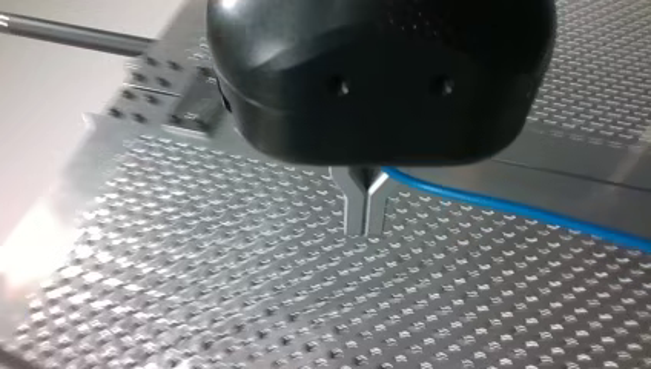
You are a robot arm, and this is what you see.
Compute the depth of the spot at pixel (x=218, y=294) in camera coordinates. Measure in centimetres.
40.3 cm

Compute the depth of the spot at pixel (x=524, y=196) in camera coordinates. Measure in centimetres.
46.2 cm

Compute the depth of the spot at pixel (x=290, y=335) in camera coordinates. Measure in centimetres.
38.0 cm

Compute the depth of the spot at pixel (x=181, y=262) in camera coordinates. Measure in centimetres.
42.0 cm

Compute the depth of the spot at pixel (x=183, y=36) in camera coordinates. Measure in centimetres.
60.3 cm

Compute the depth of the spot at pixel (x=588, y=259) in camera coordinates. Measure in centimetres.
42.2 cm

